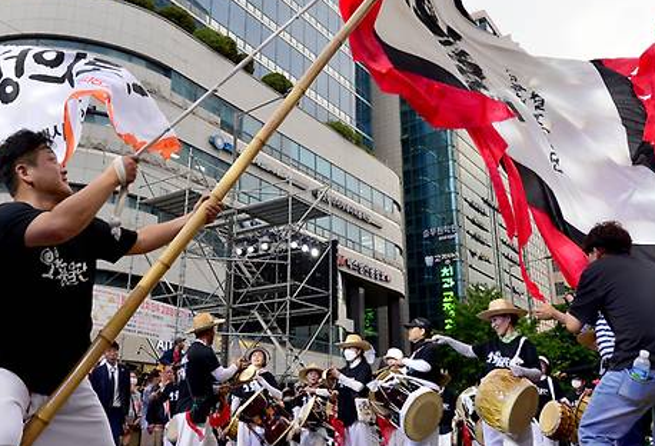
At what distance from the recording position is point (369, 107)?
2101 inches

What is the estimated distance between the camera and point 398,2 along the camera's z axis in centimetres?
619

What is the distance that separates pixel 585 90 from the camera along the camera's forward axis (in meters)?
6.81

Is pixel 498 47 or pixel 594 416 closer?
pixel 594 416

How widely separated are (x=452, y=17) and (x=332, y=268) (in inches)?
637

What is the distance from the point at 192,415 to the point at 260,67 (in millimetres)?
31064

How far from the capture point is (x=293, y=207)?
870 inches

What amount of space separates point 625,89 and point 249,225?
22.8 meters

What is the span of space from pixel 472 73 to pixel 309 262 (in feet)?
56.1

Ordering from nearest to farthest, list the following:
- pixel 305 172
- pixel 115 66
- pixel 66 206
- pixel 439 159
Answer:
pixel 66 206, pixel 115 66, pixel 305 172, pixel 439 159

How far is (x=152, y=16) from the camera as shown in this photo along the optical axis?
28.5 meters

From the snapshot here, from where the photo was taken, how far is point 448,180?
60.3m

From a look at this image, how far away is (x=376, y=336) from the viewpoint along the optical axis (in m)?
49.1

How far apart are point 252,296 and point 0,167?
22.0 meters

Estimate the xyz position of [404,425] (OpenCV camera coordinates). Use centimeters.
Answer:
(91, 242, 803)

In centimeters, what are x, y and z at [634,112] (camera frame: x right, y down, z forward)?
(303, -110, 657)

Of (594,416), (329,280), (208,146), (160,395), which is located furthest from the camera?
(208,146)

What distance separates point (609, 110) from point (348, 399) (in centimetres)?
571

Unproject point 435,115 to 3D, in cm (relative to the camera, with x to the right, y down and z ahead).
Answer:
(105, -105, 637)

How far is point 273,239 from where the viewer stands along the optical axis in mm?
23214

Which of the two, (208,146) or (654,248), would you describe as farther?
(208,146)

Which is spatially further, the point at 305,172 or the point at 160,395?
the point at 305,172

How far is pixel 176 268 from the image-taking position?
2713 centimetres
